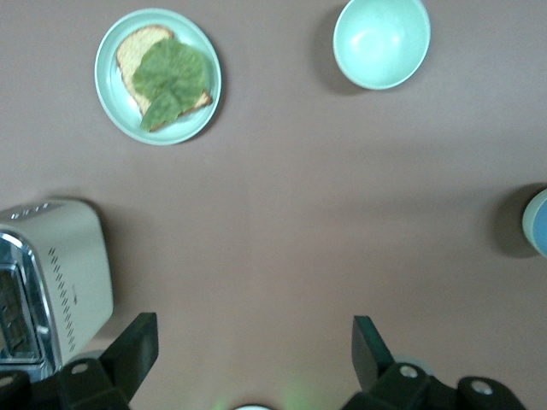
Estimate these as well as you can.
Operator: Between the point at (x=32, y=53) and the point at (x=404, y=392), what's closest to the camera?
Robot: The point at (x=404, y=392) is the nearer one.
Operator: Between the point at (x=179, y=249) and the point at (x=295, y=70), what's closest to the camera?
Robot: The point at (x=295, y=70) is the nearer one.
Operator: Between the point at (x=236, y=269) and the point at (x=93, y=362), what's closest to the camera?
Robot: The point at (x=93, y=362) is the nearer one.
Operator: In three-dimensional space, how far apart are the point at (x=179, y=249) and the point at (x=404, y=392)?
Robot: It comes to 56.3 cm.
